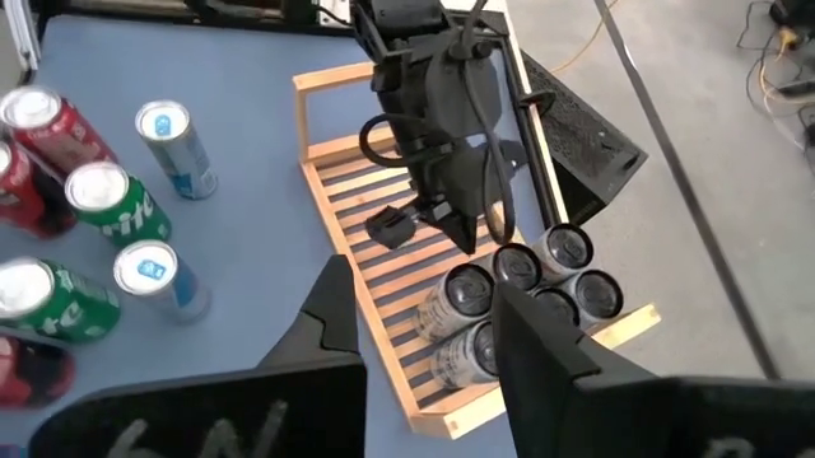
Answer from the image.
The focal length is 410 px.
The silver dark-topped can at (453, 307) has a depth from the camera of thirty-nine centimetres.
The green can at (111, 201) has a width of six centimetres.
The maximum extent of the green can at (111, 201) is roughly twelve centimetres.
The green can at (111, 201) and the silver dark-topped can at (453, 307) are thirty-five centimetres apart.
